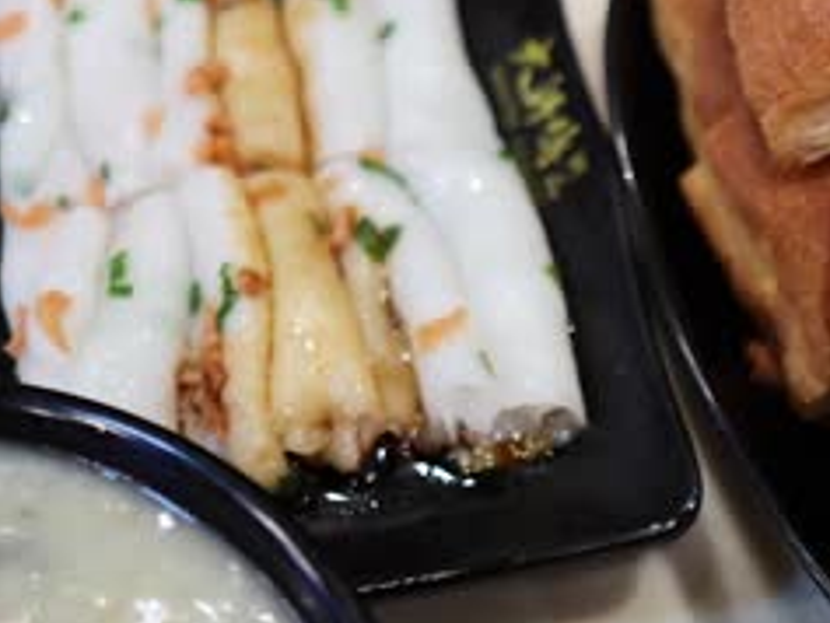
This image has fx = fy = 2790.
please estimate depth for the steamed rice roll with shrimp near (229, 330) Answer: 19.1 in
